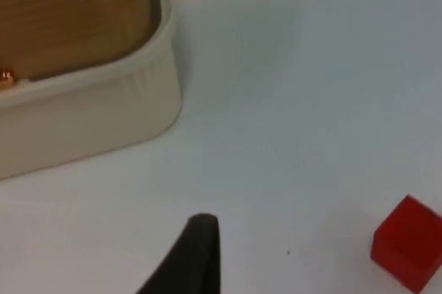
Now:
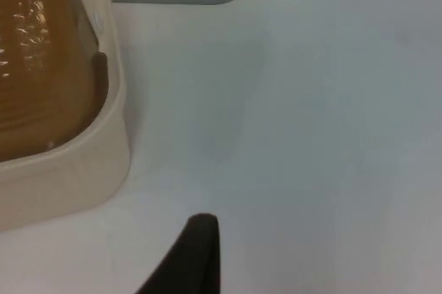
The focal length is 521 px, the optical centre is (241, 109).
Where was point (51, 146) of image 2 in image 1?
[116, 56]
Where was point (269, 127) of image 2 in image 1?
[302, 68]
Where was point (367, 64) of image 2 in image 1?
[392, 15]
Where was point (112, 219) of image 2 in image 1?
[166, 144]
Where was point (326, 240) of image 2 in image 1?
[358, 152]
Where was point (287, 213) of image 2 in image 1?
[322, 133]
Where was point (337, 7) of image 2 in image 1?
out of view
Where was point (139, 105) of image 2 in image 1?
[186, 58]
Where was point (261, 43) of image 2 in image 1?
[293, 5]
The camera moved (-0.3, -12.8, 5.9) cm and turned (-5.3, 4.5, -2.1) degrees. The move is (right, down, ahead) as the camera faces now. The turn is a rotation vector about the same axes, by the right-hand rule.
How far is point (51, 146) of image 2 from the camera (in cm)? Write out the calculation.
Match in image 1: (116, 56)
Lens distortion: small
Corrected for the turn = (116, 56) rotated by (5.3, -4.5, 2.1) degrees = (73, -1)
Shift in y = -1 - 146 = -147 px
Pixels from centre = -1 - 109 = -110 px
Depth = (focal length * move down - pixels from centre * move ahead) / shift = (521 * (-12.8) - (-110) * 5.9) / (-147) = (-6668.8 - (-649)) / (-147) = -6019.8 / (-147) = 41.0 cm
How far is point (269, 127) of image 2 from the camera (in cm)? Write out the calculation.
Match in image 1: (302, 68)
Lens distortion: small
Corrected for the turn = (302, 68) rotated by (5.3, -4.5, 2.1) degrees = (264, 21)
Shift in y = 21 - 127 = -106 px
Pixels from centre = 21 - 109 = -88 px
Depth = (focal length * move down - pixels from centre * move ahead) / shift = (521 * (-12.8) - (-88) * 5.9) / (-106) = (-6668.8 - (-519.2)) / (-106) = -6149.6 / (-106) = 58.0 cm
